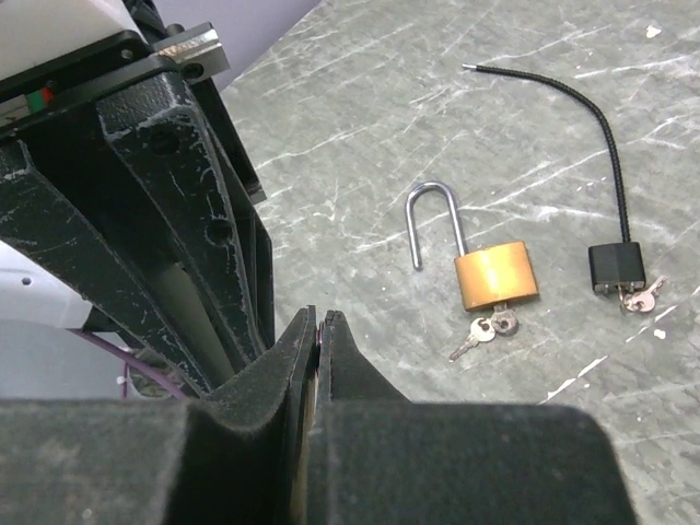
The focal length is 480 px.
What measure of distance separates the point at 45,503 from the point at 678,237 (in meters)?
0.411

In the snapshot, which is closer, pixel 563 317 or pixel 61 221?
pixel 61 221

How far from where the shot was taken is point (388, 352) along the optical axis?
404mm

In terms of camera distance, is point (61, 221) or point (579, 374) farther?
point (579, 374)

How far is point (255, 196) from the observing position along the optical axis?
0.650ft

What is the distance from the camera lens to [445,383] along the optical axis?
37.8 cm

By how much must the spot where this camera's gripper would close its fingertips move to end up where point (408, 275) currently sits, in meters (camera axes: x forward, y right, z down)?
(0.270, 0.060, -0.007)

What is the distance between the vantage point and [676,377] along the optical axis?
12.64 inches

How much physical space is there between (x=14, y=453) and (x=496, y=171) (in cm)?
42.7

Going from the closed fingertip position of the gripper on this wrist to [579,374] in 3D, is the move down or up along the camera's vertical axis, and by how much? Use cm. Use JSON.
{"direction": "down", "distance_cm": 6.3}

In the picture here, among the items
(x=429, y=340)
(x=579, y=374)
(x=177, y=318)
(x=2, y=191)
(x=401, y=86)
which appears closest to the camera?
(x=2, y=191)

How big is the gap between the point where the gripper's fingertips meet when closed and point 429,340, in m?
0.260

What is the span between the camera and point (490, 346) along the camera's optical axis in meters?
0.374

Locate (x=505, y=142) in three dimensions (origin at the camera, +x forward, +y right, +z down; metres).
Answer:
(0.424, 0.139, -0.107)

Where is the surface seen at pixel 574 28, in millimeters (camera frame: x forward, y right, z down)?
(434, 205, -214)

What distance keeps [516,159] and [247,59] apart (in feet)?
1.263

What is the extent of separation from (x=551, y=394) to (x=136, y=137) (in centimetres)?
33.1

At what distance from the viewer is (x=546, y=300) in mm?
369

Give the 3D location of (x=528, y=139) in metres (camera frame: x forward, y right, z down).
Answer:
(0.417, 0.156, -0.108)

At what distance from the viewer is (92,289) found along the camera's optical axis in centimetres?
13.6

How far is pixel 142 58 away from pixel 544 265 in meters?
0.335

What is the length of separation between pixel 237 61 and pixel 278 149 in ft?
0.558

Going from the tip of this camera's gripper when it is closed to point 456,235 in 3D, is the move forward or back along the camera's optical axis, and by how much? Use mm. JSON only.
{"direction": "forward", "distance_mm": 257}

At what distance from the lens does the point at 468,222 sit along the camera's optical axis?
1.359 ft

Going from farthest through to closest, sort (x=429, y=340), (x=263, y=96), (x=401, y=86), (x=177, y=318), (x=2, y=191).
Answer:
(x=263, y=96) > (x=401, y=86) > (x=429, y=340) > (x=177, y=318) > (x=2, y=191)

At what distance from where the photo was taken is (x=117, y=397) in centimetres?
49.7

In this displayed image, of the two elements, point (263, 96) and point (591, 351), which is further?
point (263, 96)
